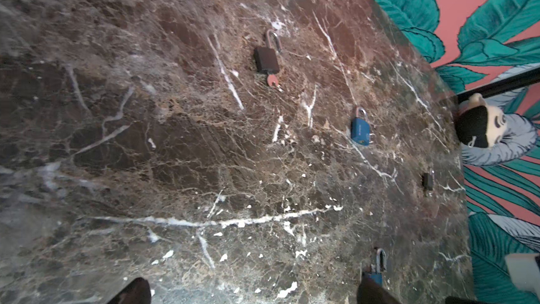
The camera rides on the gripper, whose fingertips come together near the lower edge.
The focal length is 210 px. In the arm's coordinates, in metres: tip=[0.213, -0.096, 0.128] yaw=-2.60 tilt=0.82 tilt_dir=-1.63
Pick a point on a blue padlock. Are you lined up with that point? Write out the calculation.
Blue padlock: at (361, 127)
Going straight down, the gripper lands at: (183, 249)
Offset right in the picture ≈ 0.279 m
Offset up in the picture ≈ 0.160 m
Picture right, in the arm's axes = (cos(yaw), sin(yaw)) = (cos(-2.60), sin(-2.60)) = (-0.857, -0.516)
Picture up, in the arm's axes = (-sin(yaw), cos(yaw)) = (0.516, -0.857)
Move = offset right × picture right + offset up × picture up = 0.279 × (-0.857, -0.516) + 0.160 × (0.516, -0.857) = (-0.157, -0.281) m
Target = tip + move = (0.213, -0.096) + (-0.157, -0.281) = (0.056, -0.377) m
Length of the move = √((-0.157)² + (-0.281)²) = 0.322 m
Lined up (within 0.02 m)? 0.322 ≥ 0.02, so no
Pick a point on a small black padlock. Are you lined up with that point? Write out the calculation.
Small black padlock: at (266, 59)
Going straight down, the gripper lands at: (183, 249)
Offset right in the picture ≈ 0.088 m
Offset up in the picture ≈ 0.210 m
Picture right, in the arm's axes = (cos(yaw), sin(yaw)) = (cos(-2.60), sin(-2.60)) = (-0.857, -0.516)
Picture up, in the arm's axes = (-sin(yaw), cos(yaw)) = (0.516, -0.857)
Move = offset right × picture right + offset up × picture up = 0.088 × (-0.857, -0.516) + 0.210 × (0.516, -0.857) = (0.033, -0.225) m
Target = tip + move = (0.213, -0.096) + (0.033, -0.225) = (0.246, -0.321) m
Length of the move = √(0.033² + (-0.225)²) = 0.227 m
Lined up (within 0.02 m)? 0.227 ≥ 0.02, so no
